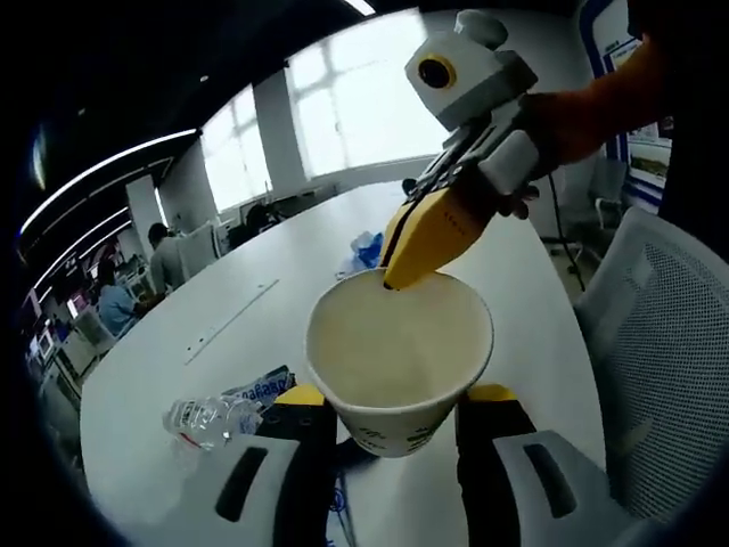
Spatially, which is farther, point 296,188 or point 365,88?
point 296,188

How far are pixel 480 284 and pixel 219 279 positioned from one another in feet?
2.409

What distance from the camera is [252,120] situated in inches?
97.55

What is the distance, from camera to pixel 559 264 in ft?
5.525

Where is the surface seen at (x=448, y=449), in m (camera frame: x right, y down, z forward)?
(0.049, 0.137, 0.157)

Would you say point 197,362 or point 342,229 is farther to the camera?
point 342,229

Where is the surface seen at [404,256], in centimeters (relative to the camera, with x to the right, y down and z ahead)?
(0.7, -1.0, 10.2)

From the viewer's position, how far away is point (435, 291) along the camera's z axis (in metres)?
0.111

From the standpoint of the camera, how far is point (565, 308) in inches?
10.37

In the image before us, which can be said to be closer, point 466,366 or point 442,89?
point 466,366

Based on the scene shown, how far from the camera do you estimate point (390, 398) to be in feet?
0.388

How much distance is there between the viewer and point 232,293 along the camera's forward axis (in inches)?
20.12

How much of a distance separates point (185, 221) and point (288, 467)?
6.382 metres

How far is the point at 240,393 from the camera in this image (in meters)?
0.215

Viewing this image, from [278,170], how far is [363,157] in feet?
4.119

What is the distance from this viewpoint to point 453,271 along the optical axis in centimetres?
40.6

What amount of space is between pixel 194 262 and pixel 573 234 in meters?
3.032

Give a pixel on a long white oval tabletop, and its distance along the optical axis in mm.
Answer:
(205, 342), 347 mm

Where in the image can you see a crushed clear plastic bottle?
[211, 416]
